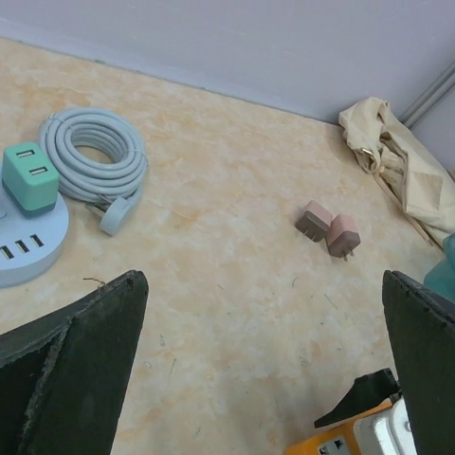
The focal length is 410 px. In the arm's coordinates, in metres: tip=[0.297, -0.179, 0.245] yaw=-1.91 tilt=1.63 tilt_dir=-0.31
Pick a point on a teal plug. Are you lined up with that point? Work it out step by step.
Teal plug: at (29, 174)
Where the gripper would land, going straight down: (105, 448)
Offset right in the picture ~ -0.116 m
Offset up in the picture ~ 0.147 m
Picture right, in the arm's axes = (cos(yaw), sin(yaw)) = (cos(-1.91), sin(-1.91)) = (-0.333, -0.943)
Picture up, in the arm's axes = (-sin(yaw), cos(yaw)) = (0.943, -0.333)
Move = offset right * picture right + offset up * picture up = -0.116 * (-0.333, -0.943) + 0.147 * (0.943, -0.333) = (0.177, 0.060) m
Target = tip + move = (0.297, -0.179) + (0.177, 0.060) = (0.474, -0.119) m
Distance to move = sqrt(0.177**2 + 0.060**2) = 0.187 m
Lined up (within 0.02 m)? 0.187 >= 0.02, so no
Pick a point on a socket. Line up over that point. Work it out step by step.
Socket: at (1, 261)
Where the gripper would land, going straight down: (105, 448)
Offset right in the picture ~ -0.114 m
Offset up in the picture ~ 0.103 m
Picture right, in the arm's axes = (cos(yaw), sin(yaw)) = (cos(-1.91), sin(-1.91)) = (-0.333, -0.943)
Picture up, in the arm's axes = (-sin(yaw), cos(yaw)) = (0.943, -0.333)
Move = offset right * picture right + offset up * picture up = -0.114 * (-0.333, -0.943) + 0.103 * (0.943, -0.333) = (0.135, 0.073) m
Target = tip + move = (0.297, -0.179) + (0.135, 0.073) = (0.432, -0.106) m
Distance to move = sqrt(0.135**2 + 0.073**2) = 0.153 m
Lined up before moving (within 0.02 m)? 0.153 >= 0.02, so no
